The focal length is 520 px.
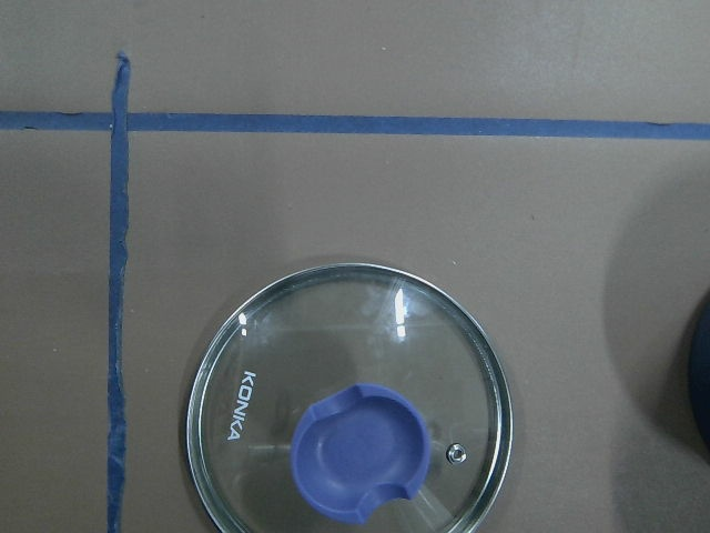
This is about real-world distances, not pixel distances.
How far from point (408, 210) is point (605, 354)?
0.451 ft

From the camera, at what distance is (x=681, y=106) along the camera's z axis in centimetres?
29.9

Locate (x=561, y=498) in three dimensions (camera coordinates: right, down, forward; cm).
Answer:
(11.5, 12.7, 28.6)

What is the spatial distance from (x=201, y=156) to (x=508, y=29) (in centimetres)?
18.7

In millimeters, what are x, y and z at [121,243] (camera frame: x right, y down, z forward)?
(-125, -14, 275)

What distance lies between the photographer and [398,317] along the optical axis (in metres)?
0.282

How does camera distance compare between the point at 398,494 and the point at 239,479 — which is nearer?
the point at 398,494

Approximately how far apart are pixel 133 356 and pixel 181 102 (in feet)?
0.455

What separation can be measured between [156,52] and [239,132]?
6.2 centimetres

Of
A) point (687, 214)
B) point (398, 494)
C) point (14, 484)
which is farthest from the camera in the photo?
point (687, 214)

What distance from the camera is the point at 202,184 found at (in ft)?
0.914

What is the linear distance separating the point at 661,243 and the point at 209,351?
26.1 cm

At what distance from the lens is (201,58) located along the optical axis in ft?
0.920

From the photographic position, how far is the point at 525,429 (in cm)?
28.6

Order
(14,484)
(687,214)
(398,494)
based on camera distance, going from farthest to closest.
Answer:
(687,214)
(14,484)
(398,494)

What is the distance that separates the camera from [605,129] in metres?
0.295

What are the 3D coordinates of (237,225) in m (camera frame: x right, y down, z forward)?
(-0.064, -0.024, 0.279)

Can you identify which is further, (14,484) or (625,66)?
(625,66)

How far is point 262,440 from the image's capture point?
27.6 cm

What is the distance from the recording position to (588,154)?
294mm

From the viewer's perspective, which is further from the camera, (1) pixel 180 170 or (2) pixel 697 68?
(2) pixel 697 68

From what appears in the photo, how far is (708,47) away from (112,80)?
340 mm

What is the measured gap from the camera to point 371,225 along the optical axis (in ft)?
0.933
